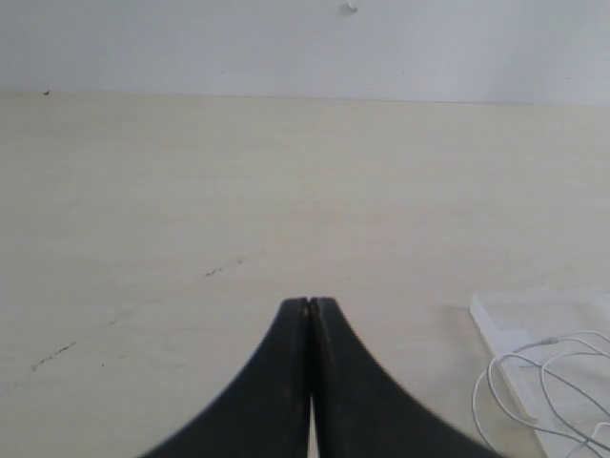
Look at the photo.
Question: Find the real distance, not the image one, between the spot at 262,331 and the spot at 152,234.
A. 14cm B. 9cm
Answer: A

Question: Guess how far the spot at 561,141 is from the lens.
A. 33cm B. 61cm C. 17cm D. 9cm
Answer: B

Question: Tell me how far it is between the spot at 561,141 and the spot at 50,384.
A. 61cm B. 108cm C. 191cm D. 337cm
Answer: A

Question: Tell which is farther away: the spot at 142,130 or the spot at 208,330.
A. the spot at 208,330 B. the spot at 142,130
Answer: B

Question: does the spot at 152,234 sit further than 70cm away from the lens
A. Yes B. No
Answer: B

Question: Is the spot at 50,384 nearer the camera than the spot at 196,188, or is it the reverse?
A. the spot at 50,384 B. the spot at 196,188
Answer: A

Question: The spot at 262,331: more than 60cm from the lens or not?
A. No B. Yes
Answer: A

